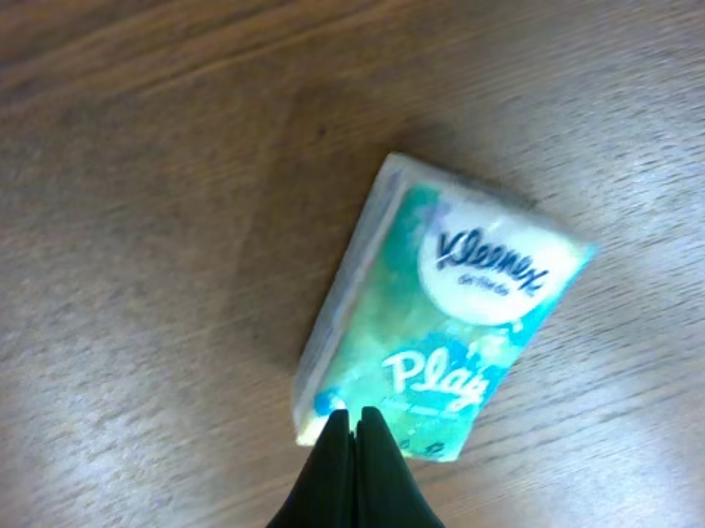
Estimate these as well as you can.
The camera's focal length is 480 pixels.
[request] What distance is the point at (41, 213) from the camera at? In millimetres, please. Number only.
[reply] 110
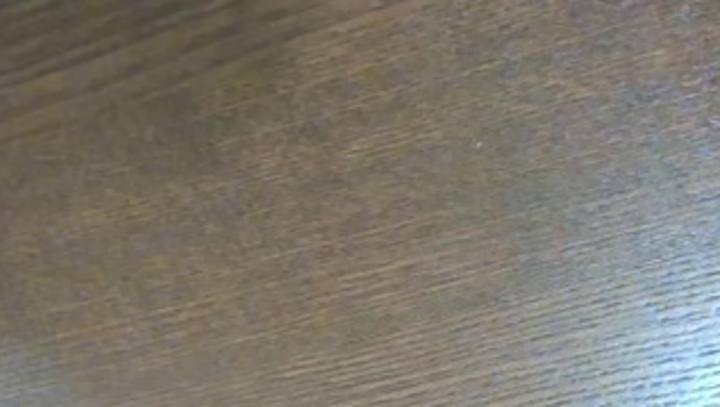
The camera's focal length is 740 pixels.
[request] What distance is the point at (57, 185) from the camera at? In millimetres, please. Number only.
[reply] 210
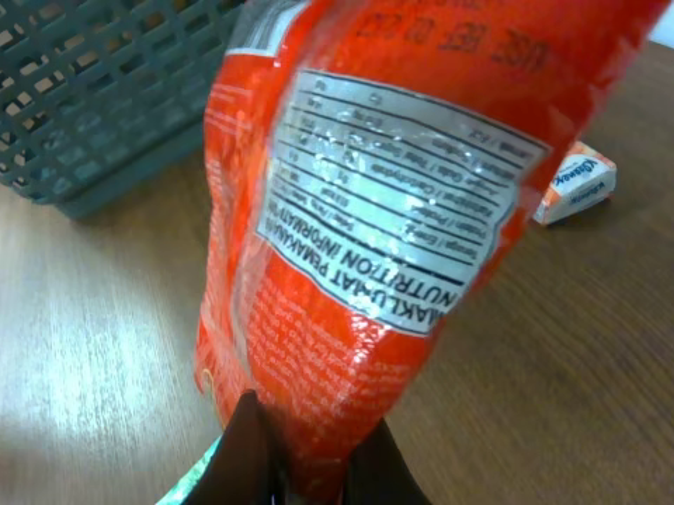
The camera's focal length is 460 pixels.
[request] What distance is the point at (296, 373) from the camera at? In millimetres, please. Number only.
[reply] 70
